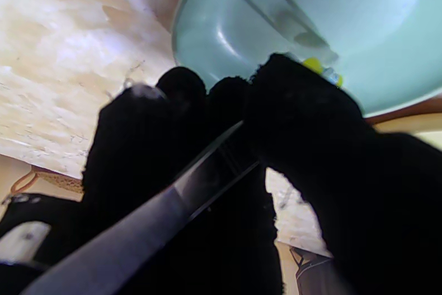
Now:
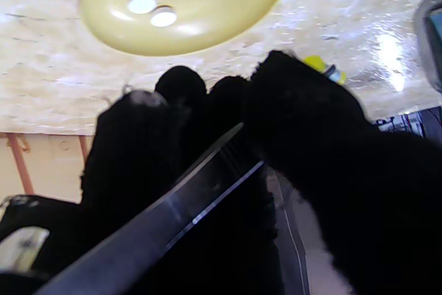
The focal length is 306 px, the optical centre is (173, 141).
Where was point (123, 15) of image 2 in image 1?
hidden
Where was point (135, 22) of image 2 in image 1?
hidden
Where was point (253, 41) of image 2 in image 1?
hidden
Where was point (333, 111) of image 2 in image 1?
on the gripper
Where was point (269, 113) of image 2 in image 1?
on the gripper
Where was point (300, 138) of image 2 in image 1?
on the gripper
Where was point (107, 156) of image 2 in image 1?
on the gripper
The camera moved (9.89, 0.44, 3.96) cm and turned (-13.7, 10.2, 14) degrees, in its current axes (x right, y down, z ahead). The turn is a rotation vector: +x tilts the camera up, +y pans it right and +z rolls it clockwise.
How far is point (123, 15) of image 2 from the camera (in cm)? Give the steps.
In image 1: hidden, so can't triangulate
Estimated depth ≈ 16.1 cm
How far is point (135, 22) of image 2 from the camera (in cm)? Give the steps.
In image 1: hidden, so can't triangulate
Estimated depth ≈ 16.8 cm
